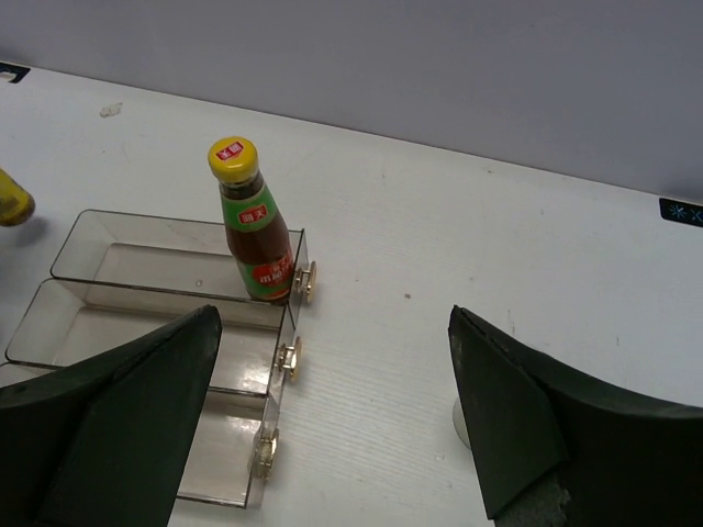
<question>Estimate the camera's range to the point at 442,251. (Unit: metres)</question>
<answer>about 0.48 metres</answer>
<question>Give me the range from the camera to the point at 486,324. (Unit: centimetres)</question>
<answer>about 12 centimetres</answer>
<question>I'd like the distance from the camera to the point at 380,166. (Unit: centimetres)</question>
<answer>about 54 centimetres</answer>
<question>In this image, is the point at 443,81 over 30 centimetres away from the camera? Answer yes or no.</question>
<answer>yes</answer>
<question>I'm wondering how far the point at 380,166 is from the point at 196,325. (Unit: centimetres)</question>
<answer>about 44 centimetres</answer>
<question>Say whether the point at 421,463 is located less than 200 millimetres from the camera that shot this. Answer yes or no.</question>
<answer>no</answer>
